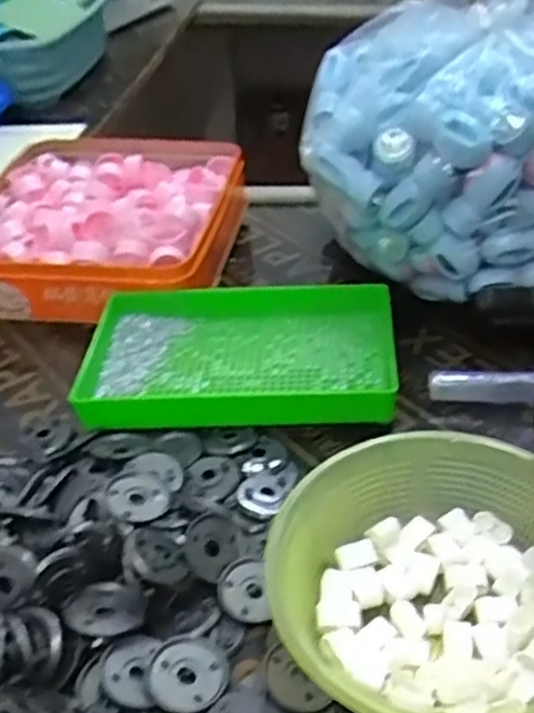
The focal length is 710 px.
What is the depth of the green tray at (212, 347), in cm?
58.8
